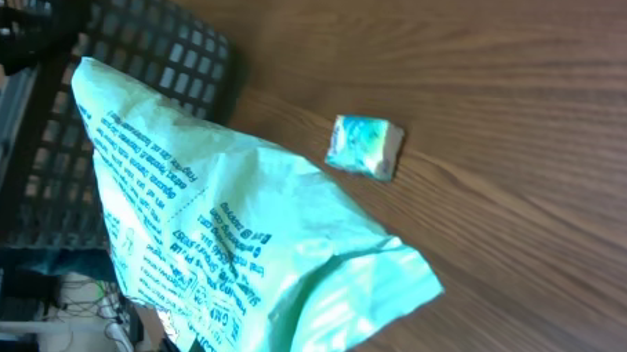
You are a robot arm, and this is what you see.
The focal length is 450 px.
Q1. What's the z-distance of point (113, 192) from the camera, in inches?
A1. 3.9 in

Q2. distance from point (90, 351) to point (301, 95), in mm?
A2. 3017 mm

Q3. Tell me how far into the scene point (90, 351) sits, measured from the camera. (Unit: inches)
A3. 113.1 in

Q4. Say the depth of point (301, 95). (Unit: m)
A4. 0.562 m

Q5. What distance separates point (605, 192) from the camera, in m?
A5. 0.309 m

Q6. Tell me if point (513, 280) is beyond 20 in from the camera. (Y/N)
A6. N

